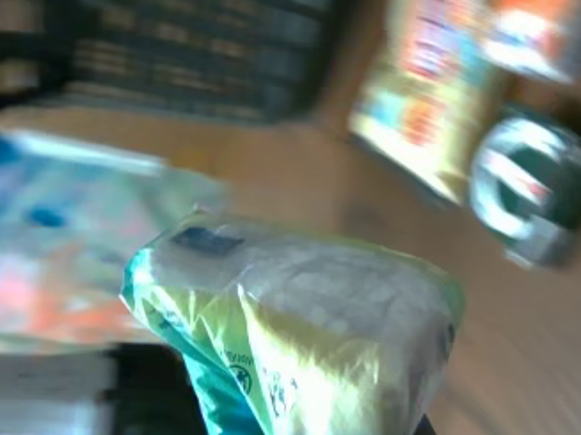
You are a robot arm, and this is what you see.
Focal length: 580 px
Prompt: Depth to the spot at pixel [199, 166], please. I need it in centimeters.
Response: It's about 104.5 centimeters away.

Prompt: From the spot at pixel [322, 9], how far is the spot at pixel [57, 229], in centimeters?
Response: I get 74.9 centimeters.

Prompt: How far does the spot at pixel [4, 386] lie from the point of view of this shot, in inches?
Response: 18.0 inches from the camera.

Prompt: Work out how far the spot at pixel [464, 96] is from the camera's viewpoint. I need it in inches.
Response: Approximately 12.8 inches.

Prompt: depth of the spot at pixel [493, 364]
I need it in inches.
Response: The camera is 11.9 inches from the spot at pixel [493, 364].

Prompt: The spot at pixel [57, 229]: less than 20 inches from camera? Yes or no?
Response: No

